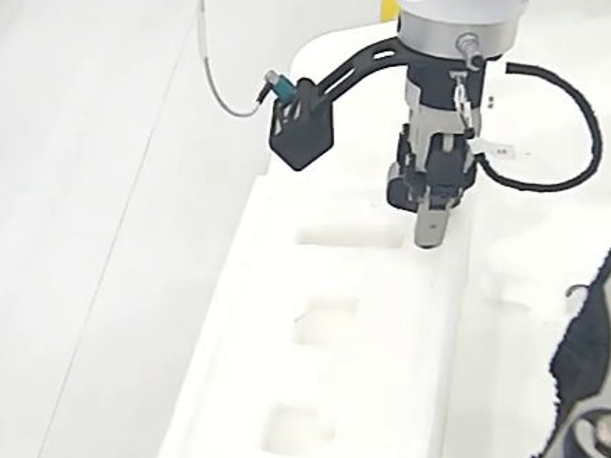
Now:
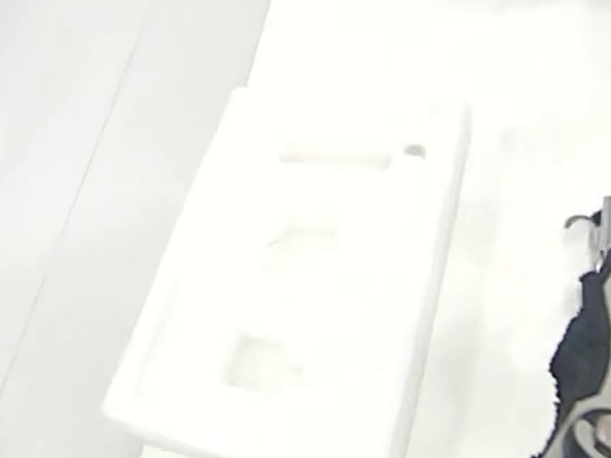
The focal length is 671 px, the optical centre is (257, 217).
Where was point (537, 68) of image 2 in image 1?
[531, 150]
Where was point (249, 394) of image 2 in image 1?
out of view
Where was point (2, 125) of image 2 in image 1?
[25, 215]
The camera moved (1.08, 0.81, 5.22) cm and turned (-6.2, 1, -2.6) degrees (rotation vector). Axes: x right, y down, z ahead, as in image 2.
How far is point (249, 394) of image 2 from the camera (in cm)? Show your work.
In image 1: out of view, so can't triangulate
Depth by eye ≈ 43.7 cm
